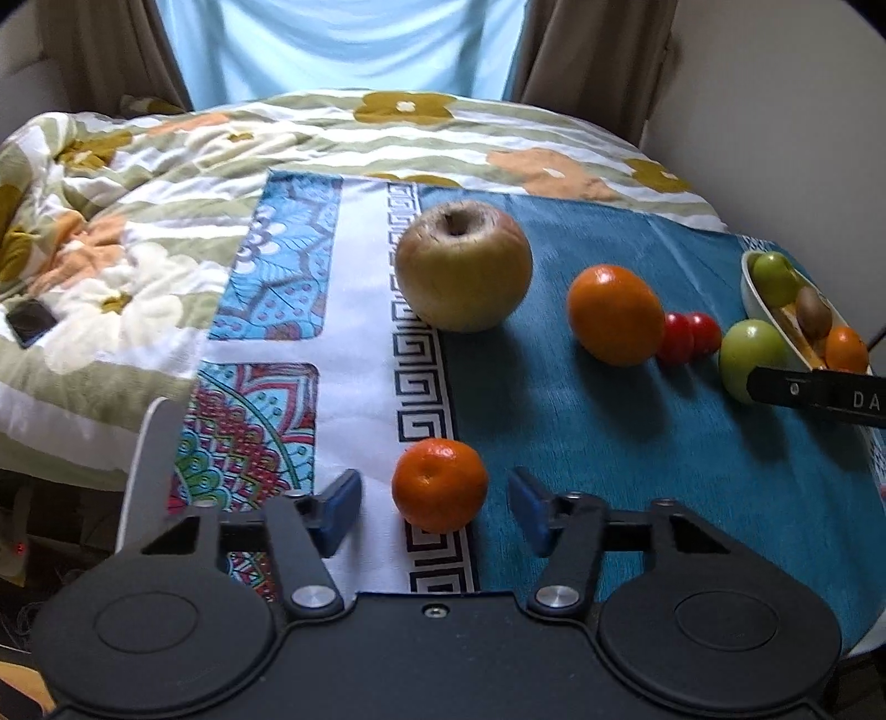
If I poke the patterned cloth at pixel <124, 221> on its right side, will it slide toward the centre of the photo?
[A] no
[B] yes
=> A
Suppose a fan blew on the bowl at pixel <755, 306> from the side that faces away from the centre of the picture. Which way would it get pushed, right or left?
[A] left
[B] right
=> A
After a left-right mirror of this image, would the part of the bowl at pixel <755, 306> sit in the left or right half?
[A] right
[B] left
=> B
